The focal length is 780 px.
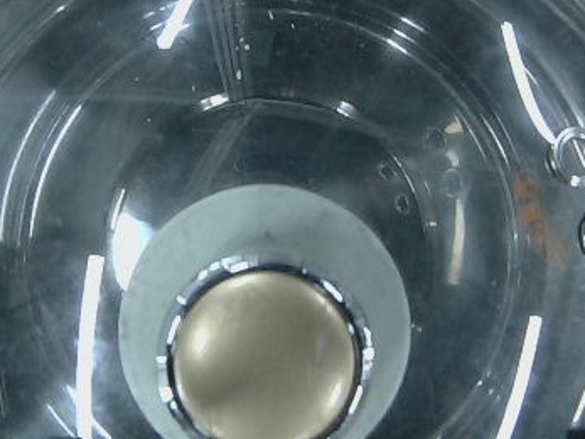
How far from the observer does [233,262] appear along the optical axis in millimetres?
165

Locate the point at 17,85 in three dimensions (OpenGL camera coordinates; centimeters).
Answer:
(-7.8, 3.8, -21.8)

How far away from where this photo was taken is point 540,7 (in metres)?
0.21

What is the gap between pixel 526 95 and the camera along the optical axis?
0.22m

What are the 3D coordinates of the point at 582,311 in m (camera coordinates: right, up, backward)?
(0.083, -0.026, -0.231)

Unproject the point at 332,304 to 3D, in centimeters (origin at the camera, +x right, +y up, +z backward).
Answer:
(0.8, -1.7, -16.3)

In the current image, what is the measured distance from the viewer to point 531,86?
219mm

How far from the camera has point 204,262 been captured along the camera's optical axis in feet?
0.58

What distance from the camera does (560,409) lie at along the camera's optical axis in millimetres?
235

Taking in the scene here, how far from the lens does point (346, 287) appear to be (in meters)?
0.17

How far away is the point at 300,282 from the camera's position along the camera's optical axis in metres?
0.16

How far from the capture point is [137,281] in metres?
0.18
